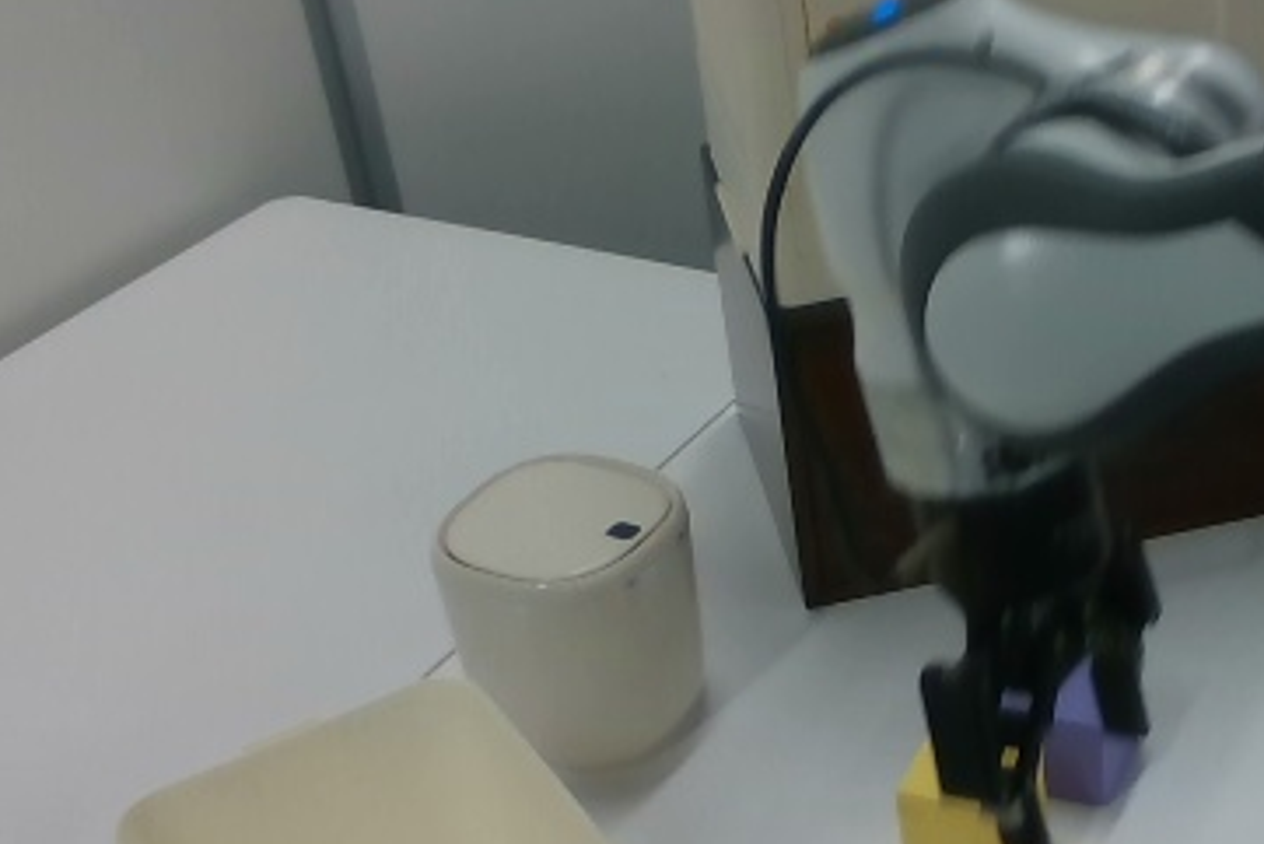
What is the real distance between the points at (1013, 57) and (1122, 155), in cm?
8.4
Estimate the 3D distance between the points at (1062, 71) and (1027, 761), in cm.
28.2
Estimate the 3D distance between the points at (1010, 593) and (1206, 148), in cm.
21.0
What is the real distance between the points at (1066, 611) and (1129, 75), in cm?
24.3
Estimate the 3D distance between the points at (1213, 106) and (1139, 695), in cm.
30.6
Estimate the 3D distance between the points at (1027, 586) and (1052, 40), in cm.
21.3
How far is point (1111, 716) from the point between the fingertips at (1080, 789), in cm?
4.4
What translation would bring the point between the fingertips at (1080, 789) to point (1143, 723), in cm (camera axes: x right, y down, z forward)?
3.0, -2.6, 2.1
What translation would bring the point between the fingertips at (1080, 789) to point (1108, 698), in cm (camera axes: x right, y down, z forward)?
1.5, -3.6, 2.5
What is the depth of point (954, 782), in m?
0.851
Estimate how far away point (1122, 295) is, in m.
0.645
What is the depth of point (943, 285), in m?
0.666
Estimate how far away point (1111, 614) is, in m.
0.898
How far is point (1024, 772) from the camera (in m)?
0.857
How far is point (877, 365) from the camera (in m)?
0.802
